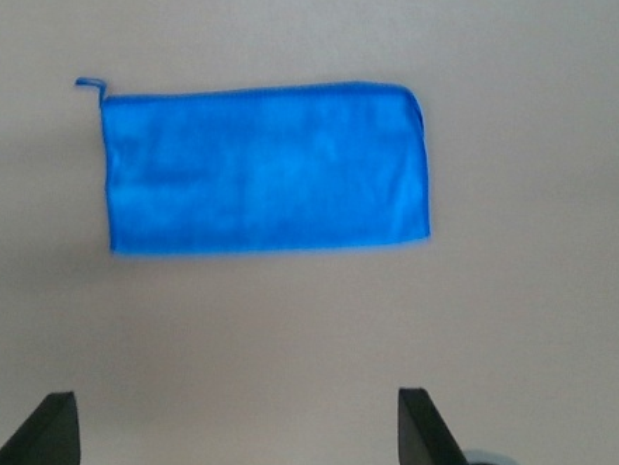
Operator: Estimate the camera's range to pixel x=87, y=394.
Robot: 54 cm
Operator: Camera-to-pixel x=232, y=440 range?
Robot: 57 cm
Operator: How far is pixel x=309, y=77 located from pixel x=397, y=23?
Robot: 9 cm
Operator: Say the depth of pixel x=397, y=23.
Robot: 47 cm
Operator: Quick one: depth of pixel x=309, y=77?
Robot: 48 cm
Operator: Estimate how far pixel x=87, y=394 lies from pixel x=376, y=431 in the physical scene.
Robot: 30 cm
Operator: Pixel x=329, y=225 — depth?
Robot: 52 cm
